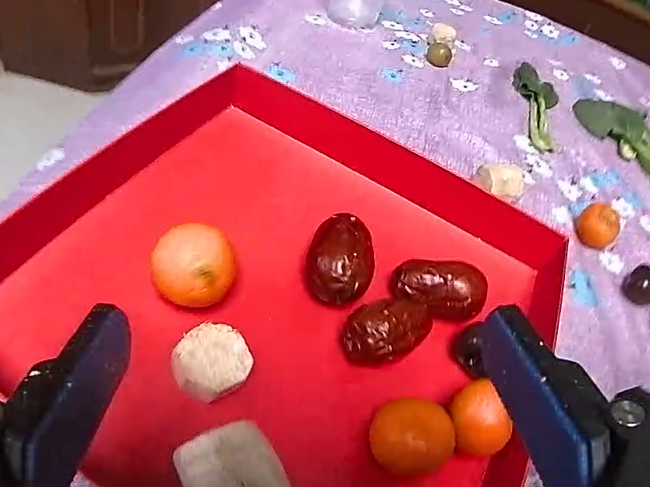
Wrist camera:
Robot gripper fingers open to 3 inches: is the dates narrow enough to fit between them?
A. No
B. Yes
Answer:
B. Yes
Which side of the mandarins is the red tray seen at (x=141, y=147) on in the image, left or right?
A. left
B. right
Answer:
A. left
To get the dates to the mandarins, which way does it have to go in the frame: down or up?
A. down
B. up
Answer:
A. down
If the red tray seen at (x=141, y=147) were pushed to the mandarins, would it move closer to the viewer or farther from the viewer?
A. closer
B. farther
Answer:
A. closer
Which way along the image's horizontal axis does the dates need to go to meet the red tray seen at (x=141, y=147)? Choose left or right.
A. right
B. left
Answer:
B. left
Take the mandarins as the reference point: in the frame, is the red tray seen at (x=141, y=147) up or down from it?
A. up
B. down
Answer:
A. up
